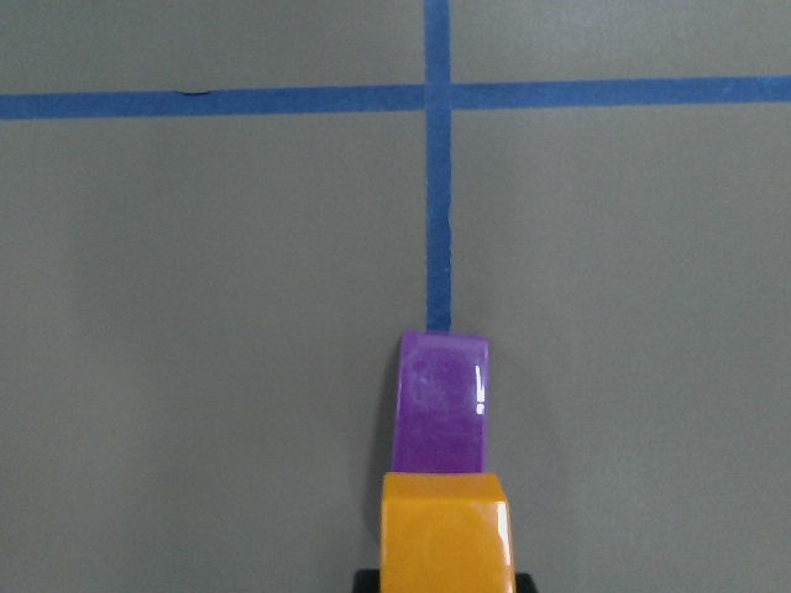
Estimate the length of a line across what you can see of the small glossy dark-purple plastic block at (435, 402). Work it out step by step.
Real size ≈ 3.0 cm
Opposite edges: (397, 401), (486, 405)
Size in pixels = √((486 − 397)² + (405 − 401)²) = 89 px
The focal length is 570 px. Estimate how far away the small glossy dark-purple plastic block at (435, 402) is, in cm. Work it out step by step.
Distance from the camera = focal length × real size / size in pixels = 570 × 3.0 / 89 = 19.2 cm
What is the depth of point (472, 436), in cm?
19.3
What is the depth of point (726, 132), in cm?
21.8
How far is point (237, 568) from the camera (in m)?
0.23
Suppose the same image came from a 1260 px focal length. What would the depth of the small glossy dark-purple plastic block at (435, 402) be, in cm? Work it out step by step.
Distance from the camera = focal length × real size / size in pixels = 1260 × 3.0 / 89 = 42.5 cm
